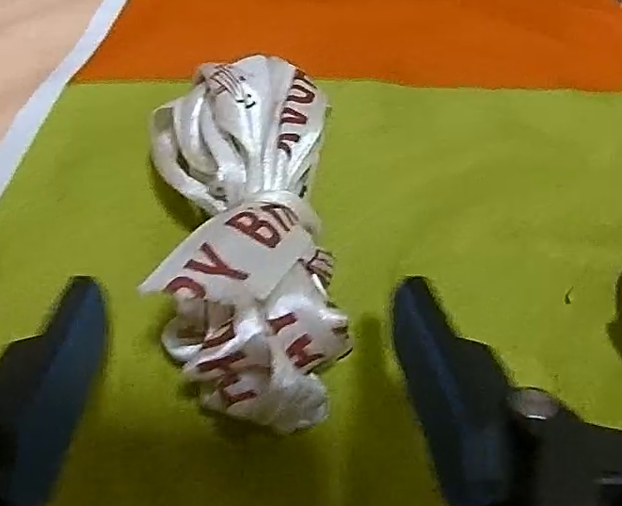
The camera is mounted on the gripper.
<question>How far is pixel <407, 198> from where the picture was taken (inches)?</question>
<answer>Roughly 6.4 inches from the viewpoint.</answer>
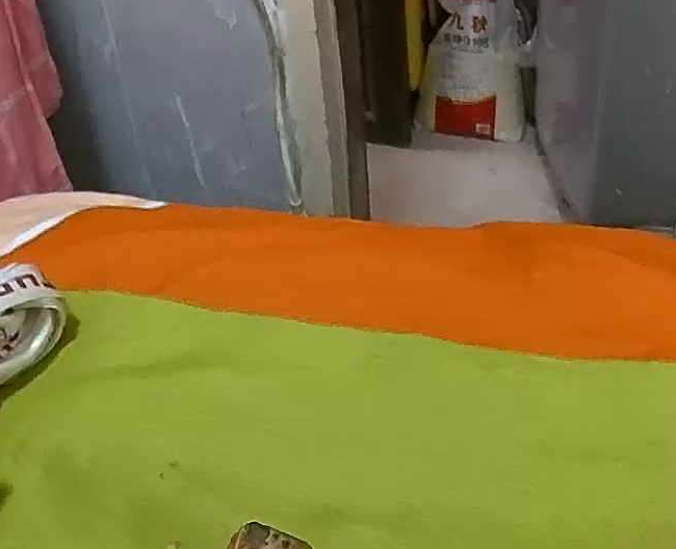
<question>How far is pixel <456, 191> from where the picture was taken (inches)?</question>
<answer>Roughly 51.4 inches from the viewpoint.</answer>
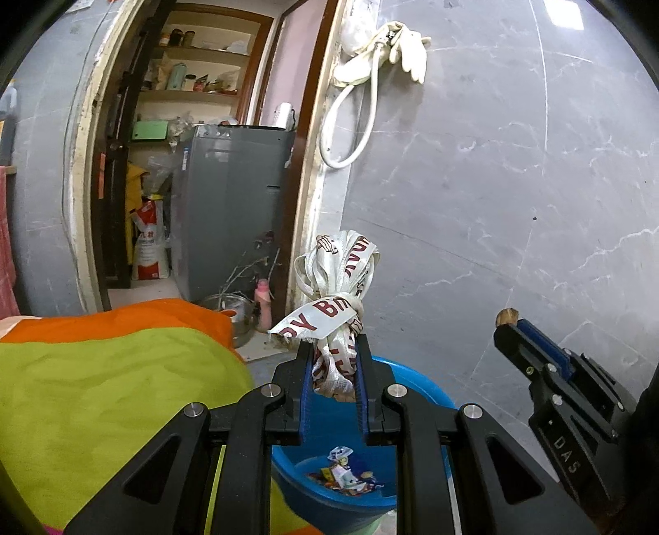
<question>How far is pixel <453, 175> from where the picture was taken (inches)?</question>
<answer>Roughly 20.9 inches from the viewpoint.</answer>
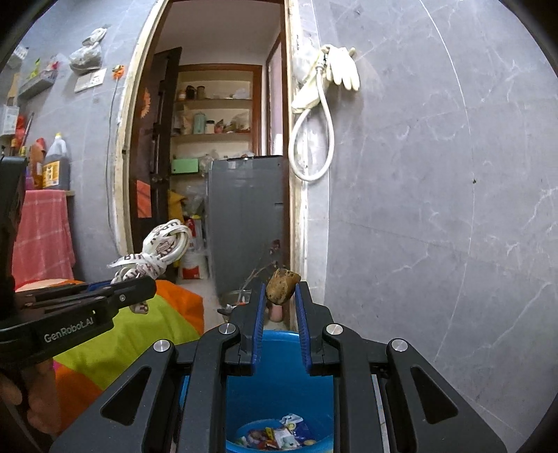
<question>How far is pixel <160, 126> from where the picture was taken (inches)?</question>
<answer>Roughly 51.9 inches from the viewpoint.</answer>
